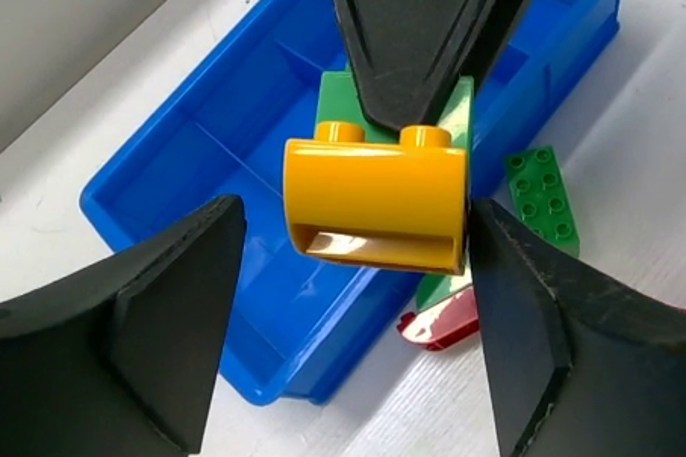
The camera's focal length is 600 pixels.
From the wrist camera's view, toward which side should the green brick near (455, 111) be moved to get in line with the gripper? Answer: left
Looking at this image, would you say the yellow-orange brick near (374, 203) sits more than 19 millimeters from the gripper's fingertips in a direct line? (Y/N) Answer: Y
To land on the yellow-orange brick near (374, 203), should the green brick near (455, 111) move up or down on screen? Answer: down
